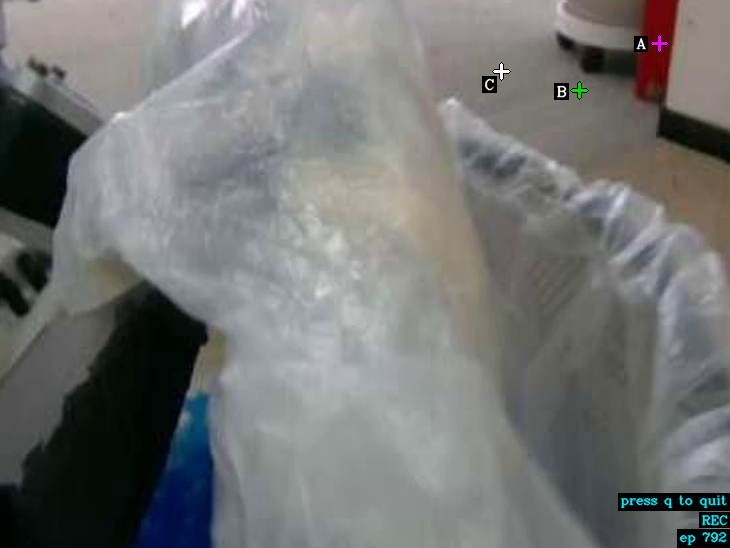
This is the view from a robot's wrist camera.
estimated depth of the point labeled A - 4.6 ft
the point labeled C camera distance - 5.7 ft
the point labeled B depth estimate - 5.2 ft
